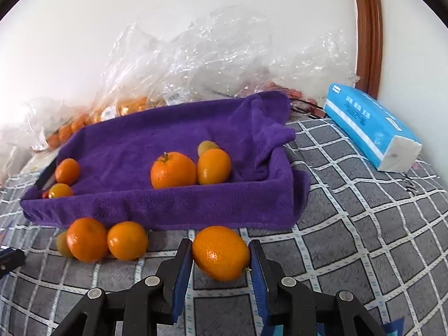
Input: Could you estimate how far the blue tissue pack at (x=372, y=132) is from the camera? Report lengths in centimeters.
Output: roughly 17.4 cm
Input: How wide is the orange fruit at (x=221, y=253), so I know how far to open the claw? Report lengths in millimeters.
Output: roughly 34 mm
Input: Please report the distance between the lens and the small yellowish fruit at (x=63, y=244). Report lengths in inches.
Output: roughly 5.2 in
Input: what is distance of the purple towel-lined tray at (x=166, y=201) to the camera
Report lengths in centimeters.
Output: roughly 14.3 cm
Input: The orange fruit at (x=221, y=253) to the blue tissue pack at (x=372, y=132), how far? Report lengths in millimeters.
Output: roughly 224 mm
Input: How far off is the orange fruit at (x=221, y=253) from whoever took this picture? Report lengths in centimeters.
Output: roughly 10.0 cm
